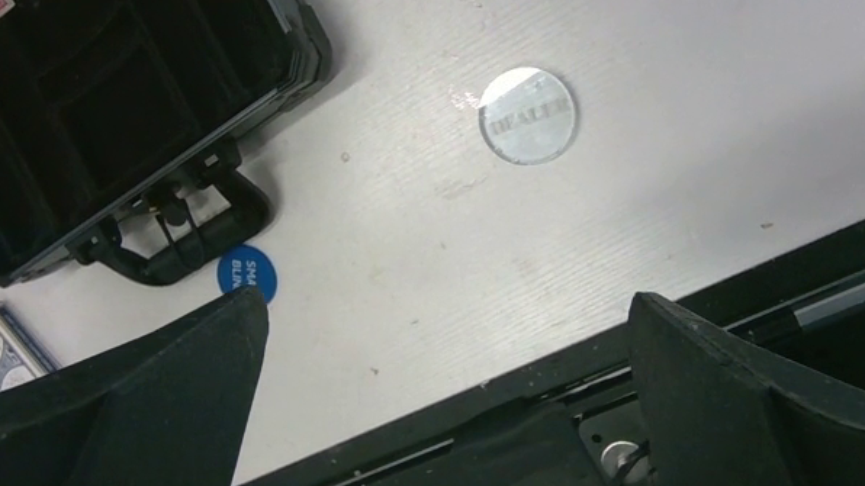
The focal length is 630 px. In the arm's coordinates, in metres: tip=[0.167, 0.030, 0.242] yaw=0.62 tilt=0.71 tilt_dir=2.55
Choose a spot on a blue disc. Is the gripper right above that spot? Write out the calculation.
Blue disc: pixel (246, 267)
Spot straight below the gripper: (567, 168)
Error right in the picture ≈ -0.227 m
Error up in the picture ≈ -0.081 m
Picture right, in the arm's axes = (cos(yaw), sin(yaw)) = (cos(0.62), sin(0.62)) = (0.814, 0.581)
Picture up, in the arm's axes = (-sin(yaw), cos(yaw)) = (-0.581, 0.814)
Move = error right × picture right + error up × picture up = -0.227 × (0.814, 0.581) + (-0.081) × (-0.581, 0.814) = (-0.138, -0.198) m
Target = tip + move = (0.167, 0.030) + (-0.138, -0.198) = (0.029, -0.168) m
Distance to move = √((-0.138)² + (-0.198)²) = 0.241 m
Lined up (within 0.02 m)? 0.241 ≥ 0.02, so no
